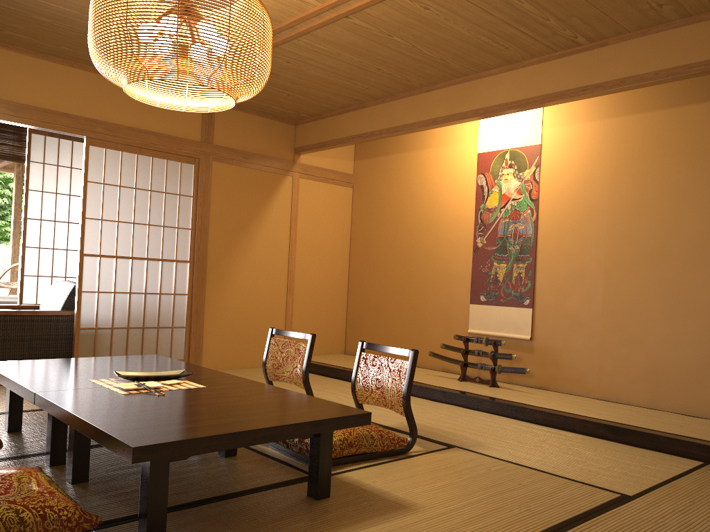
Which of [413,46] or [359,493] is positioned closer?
[359,493]

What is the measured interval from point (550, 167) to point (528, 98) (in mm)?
937

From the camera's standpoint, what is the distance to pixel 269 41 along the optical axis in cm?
273

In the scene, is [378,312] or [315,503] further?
[378,312]

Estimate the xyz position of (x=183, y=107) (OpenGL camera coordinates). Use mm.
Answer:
(-844, 844, -3025)

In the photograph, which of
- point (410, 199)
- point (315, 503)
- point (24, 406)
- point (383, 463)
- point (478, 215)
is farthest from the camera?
point (410, 199)

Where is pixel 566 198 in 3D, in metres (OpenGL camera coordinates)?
(1.70, 0.64, -4.94)

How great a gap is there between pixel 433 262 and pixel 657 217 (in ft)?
6.89

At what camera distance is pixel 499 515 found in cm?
240

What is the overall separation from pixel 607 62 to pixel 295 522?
332cm

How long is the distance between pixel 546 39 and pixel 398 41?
95cm

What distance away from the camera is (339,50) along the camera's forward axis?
169 inches

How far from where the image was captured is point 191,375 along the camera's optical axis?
10.5ft

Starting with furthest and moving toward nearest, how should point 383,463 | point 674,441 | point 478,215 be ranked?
point 478,215, point 674,441, point 383,463

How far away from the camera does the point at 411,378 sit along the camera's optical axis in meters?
3.22

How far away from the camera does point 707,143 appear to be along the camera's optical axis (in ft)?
13.7

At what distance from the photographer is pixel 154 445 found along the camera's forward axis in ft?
6.17

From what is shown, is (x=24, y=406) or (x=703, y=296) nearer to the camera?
(x=24, y=406)

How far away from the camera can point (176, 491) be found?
8.16 ft

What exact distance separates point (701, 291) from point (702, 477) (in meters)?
1.57

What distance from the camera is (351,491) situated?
2596mm

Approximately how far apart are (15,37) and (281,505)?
12.8 ft

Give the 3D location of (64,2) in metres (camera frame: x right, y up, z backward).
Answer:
(-1.77, 1.68, -3.75)
